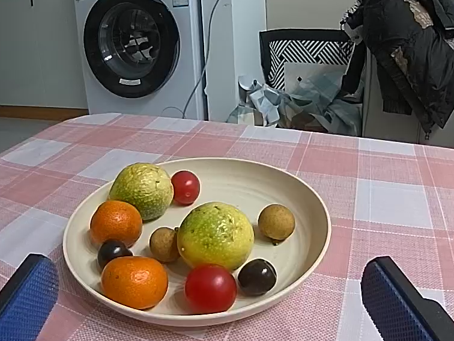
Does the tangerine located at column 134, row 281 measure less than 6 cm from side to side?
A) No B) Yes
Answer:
B)
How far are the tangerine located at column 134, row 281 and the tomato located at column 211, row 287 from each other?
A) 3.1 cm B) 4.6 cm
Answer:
B)
